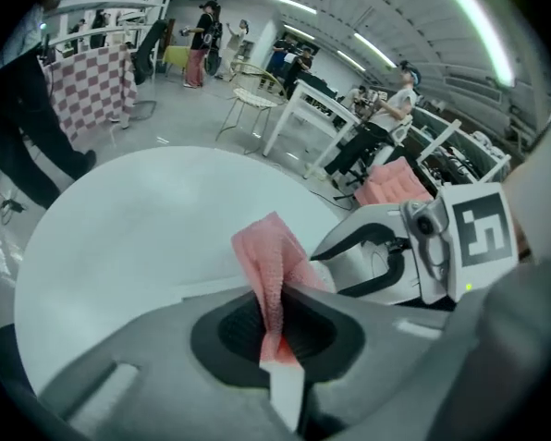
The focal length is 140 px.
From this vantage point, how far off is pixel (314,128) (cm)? ~248 cm
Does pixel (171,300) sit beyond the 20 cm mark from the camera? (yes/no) No
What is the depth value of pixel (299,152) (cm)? ~173 cm
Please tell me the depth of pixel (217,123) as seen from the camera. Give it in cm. ~135 cm
